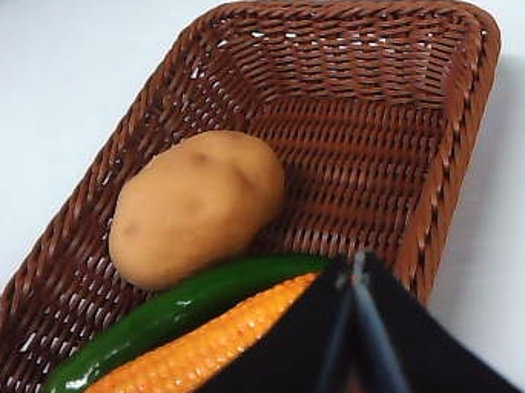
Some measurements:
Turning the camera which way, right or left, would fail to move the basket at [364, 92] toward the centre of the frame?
left
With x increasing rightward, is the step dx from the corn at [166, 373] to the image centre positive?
yes
